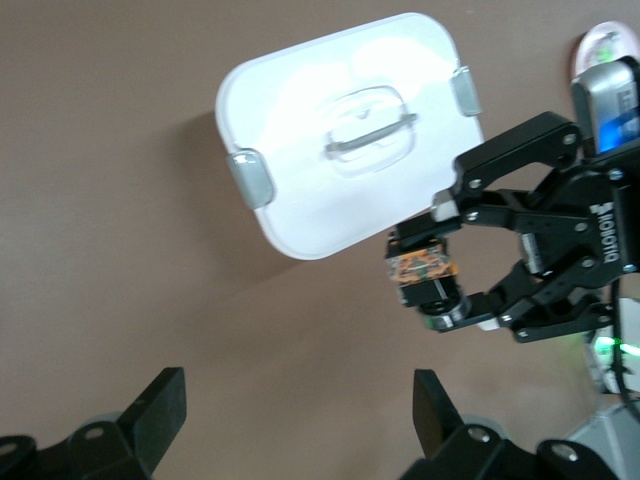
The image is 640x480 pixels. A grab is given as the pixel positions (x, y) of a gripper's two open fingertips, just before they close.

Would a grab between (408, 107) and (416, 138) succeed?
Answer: No

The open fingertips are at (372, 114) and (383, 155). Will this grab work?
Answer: Yes

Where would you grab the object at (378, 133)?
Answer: [[373, 121], [382, 147]]

